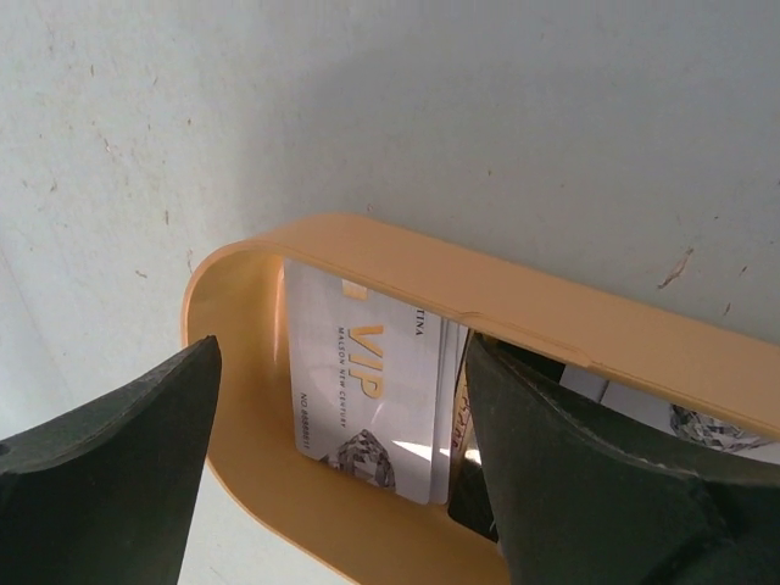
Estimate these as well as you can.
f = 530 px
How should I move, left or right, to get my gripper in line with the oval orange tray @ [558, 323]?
Right
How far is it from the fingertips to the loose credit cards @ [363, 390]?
2.4 cm
